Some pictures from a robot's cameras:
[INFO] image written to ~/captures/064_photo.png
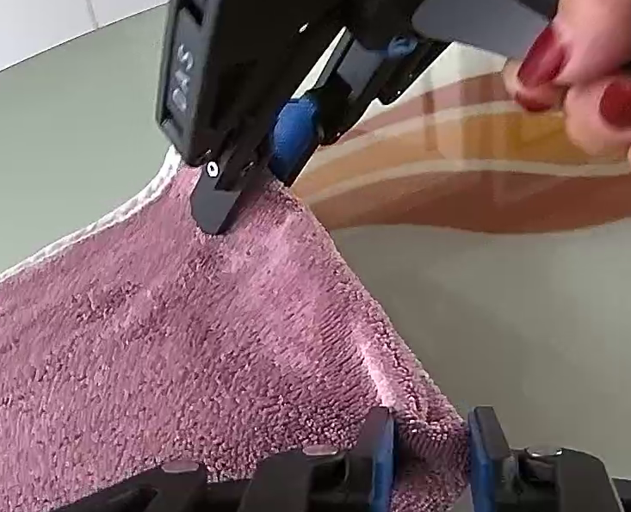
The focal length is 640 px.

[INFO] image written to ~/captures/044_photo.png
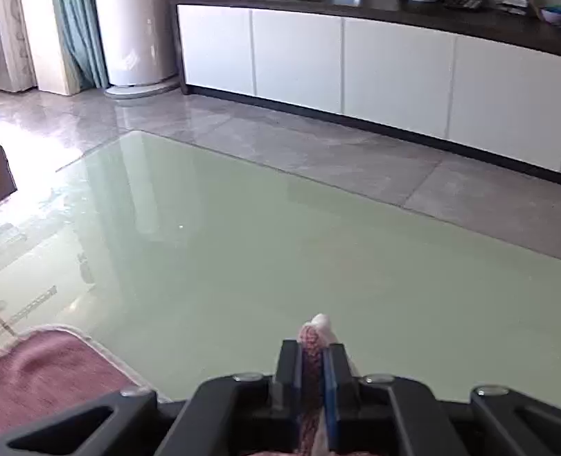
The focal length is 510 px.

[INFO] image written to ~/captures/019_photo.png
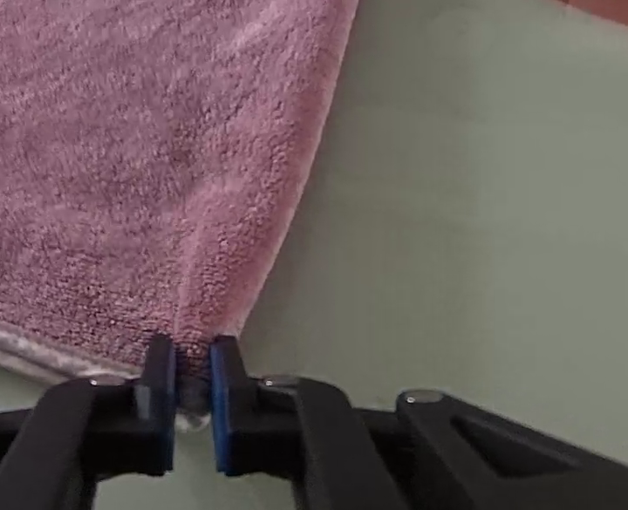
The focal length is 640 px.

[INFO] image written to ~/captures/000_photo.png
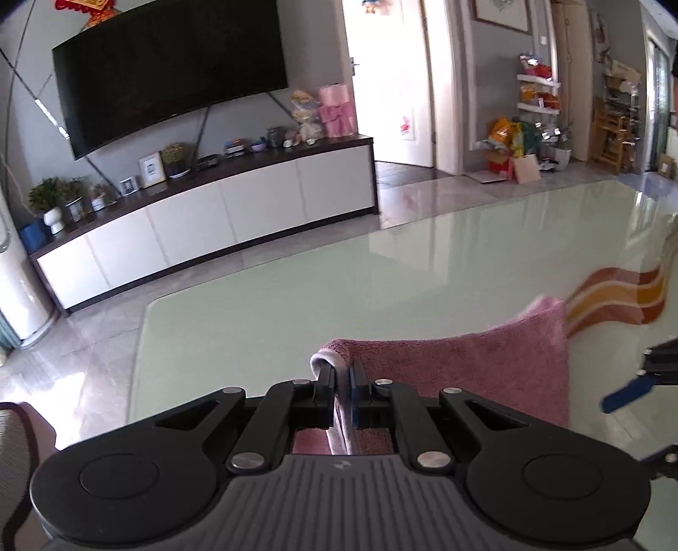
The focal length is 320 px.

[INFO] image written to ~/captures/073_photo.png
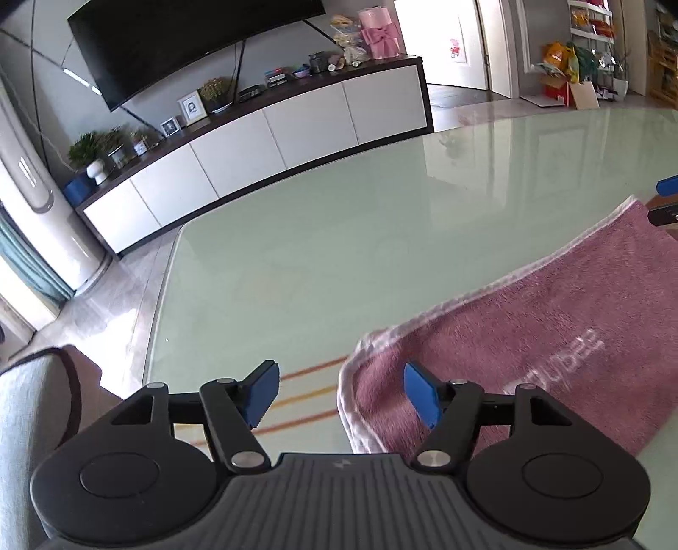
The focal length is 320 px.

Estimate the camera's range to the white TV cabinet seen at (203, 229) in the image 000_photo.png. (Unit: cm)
141.9 centimeters

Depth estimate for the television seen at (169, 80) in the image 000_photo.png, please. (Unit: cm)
112.0 centimeters

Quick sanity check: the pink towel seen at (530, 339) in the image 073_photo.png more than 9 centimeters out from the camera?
Yes

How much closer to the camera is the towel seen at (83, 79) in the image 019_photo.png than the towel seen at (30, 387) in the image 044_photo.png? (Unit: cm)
8.4 centimeters

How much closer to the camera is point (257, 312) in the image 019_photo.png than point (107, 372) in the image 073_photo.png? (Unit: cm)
83.9 centimeters

